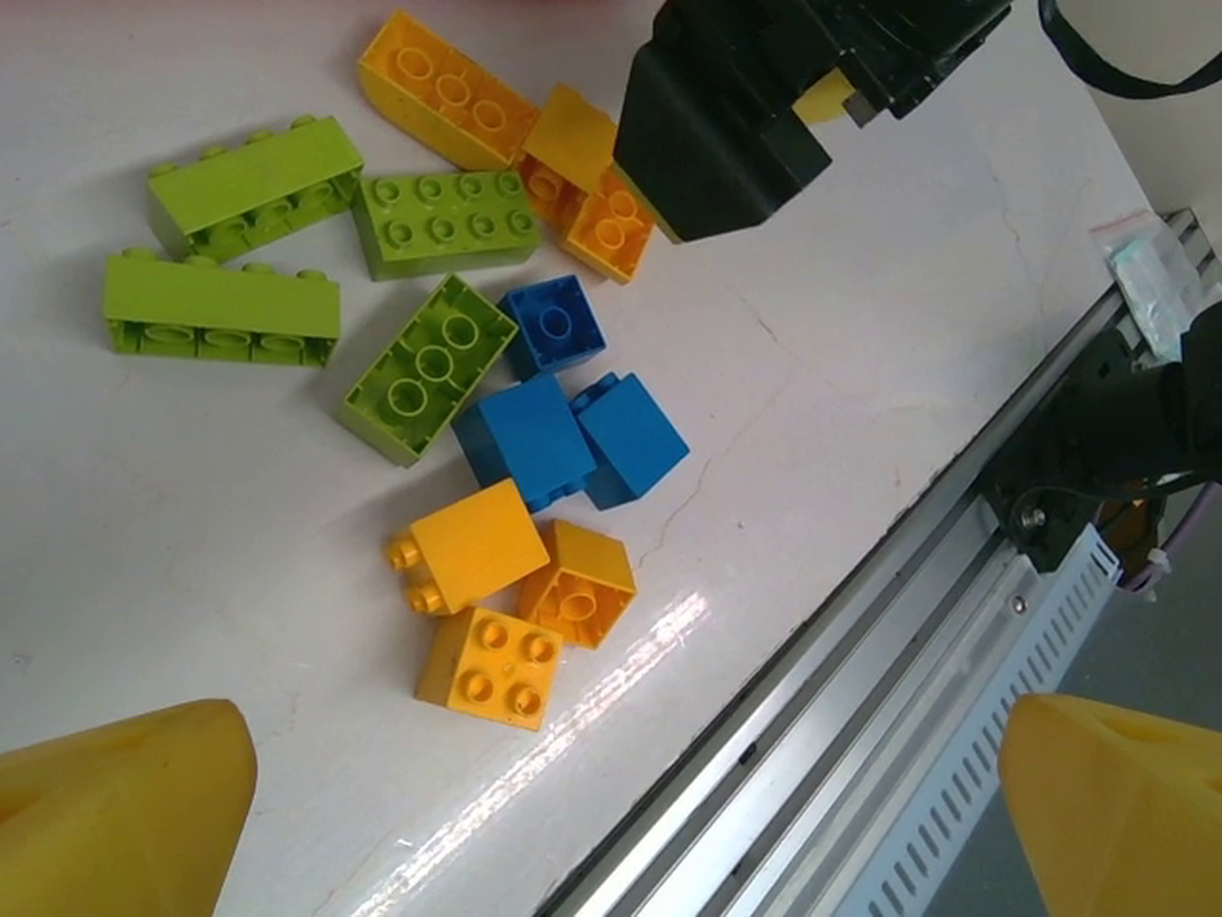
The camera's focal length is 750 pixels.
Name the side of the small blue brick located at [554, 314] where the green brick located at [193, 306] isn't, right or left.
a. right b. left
a
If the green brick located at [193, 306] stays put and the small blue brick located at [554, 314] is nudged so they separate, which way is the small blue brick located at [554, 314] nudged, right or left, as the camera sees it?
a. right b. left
a
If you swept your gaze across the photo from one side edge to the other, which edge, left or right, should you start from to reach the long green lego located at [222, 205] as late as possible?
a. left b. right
b
